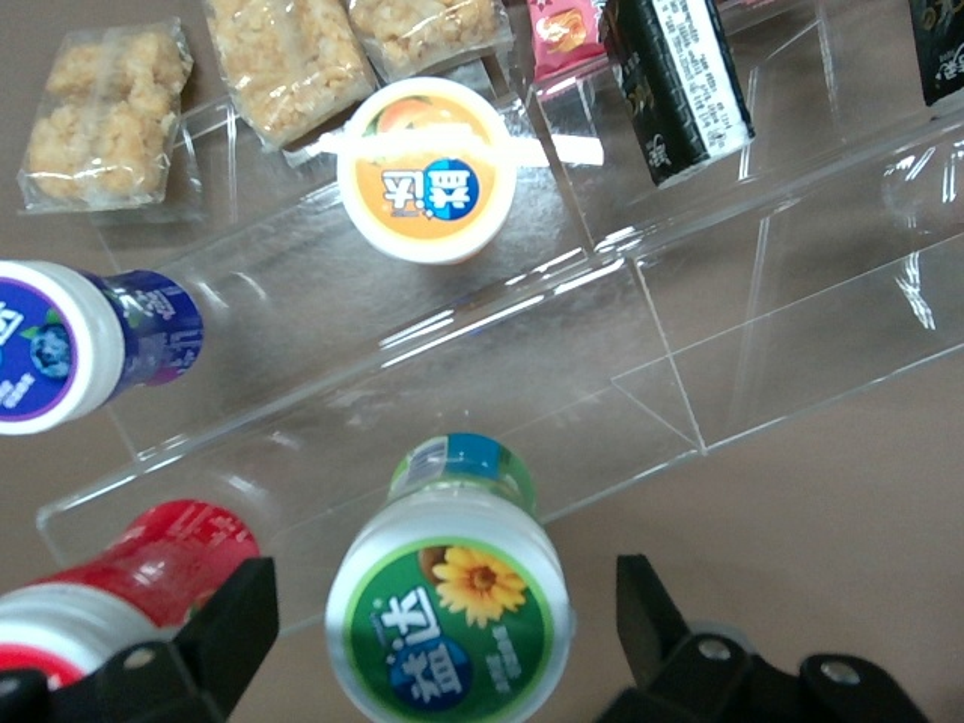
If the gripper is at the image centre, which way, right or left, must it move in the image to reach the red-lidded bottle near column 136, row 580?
left
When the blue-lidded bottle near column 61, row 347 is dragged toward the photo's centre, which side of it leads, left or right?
right
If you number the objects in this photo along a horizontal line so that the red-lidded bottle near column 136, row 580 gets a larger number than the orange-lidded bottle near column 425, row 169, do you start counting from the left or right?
right
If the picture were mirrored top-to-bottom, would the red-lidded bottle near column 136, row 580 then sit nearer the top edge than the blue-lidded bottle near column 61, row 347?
yes
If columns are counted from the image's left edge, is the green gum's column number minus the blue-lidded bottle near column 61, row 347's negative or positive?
positive
